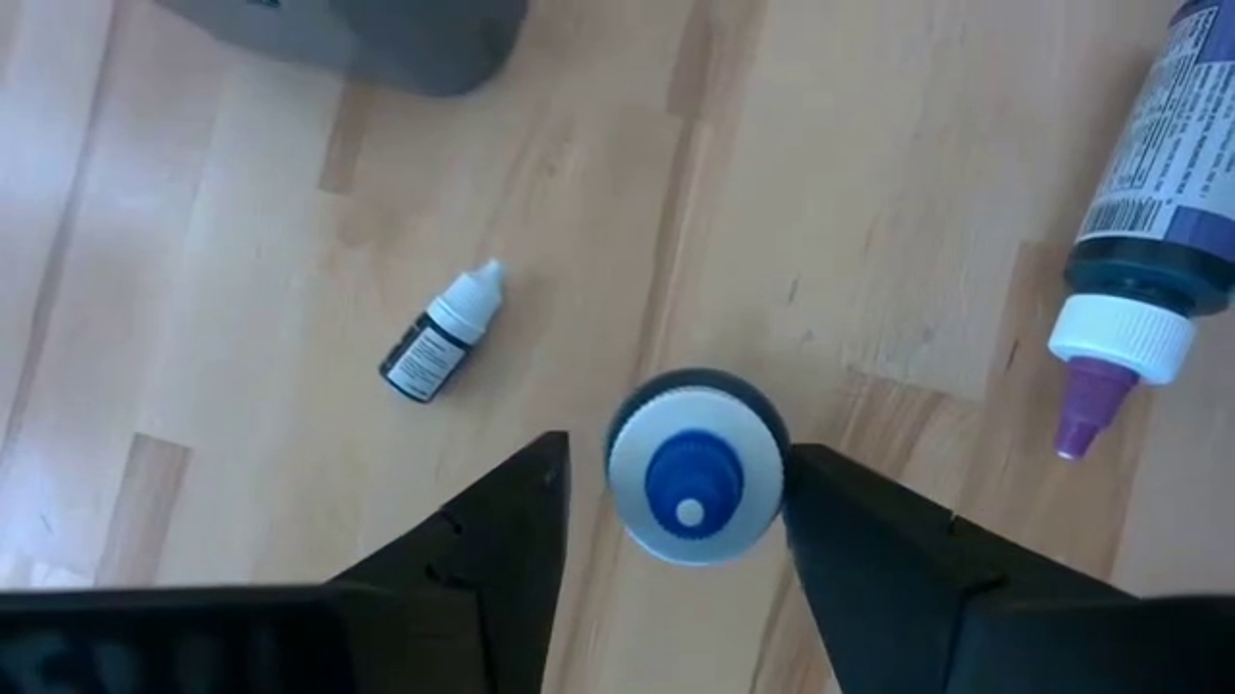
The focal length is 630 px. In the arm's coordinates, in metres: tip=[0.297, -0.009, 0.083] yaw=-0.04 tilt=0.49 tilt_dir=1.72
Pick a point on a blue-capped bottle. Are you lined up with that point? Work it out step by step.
Blue-capped bottle: at (689, 469)
Spot straight below the gripper: (680, 462)
Offset right in the image ≈ 0.002 m
Offset up in the image ≈ -0.001 m
Image right, in the arm's axes = (cos(yaw), sin(yaw)) = (cos(-0.04), sin(-0.04)) = (0.999, -0.040)
Image up, in the arm's axes = (-sin(yaw), cos(yaw)) = (0.040, 0.999)
Move = offset right * image right + offset up * image up = 0.002 * (0.999, -0.040) + (-0.001) * (0.040, 0.999) = (0.002, -0.001) m
Goal = tip + move = (0.297, -0.009) + (0.002, -0.001) = (0.299, -0.010) m
Distance to move = sqrt(0.002^2 + (-0.001)^2) = 0.002 m
Lined up (within 0.02 m)? 0.002 < 0.02, so yes
